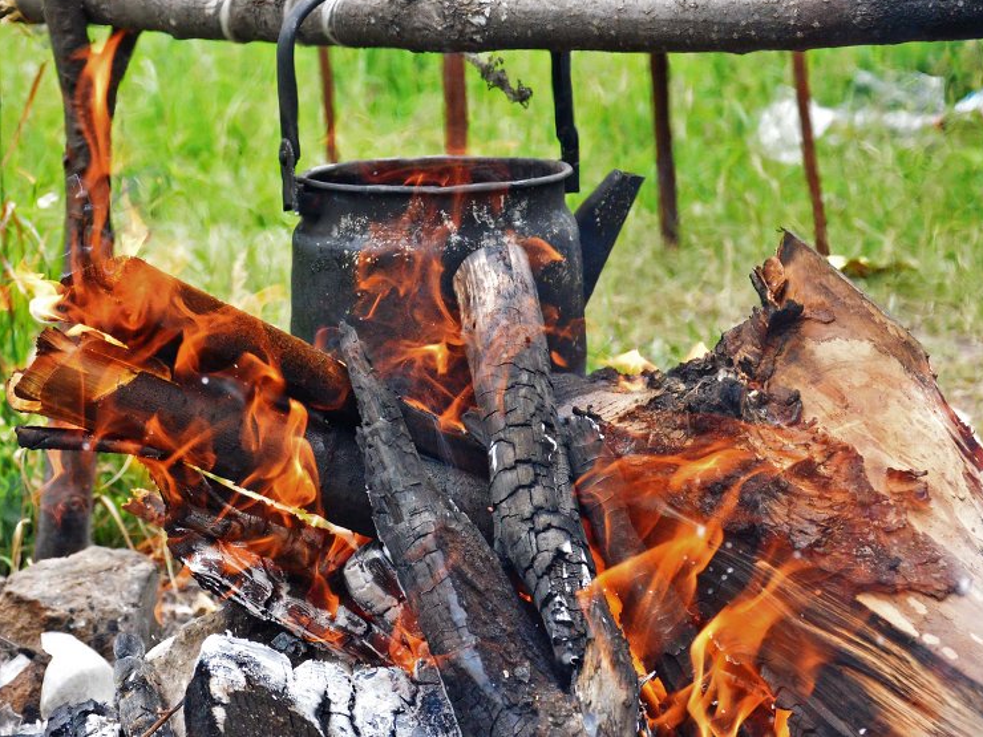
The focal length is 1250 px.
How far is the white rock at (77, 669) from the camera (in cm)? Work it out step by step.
Edge pixels: (48, 631), (48, 718)
True size ≈ 14.6 cm
Size in the image = 718 - 631 = 87 px
Distance from the camera = focal length × true size / size in the image = 1250 × 14.6 / 87 = 209.8 cm
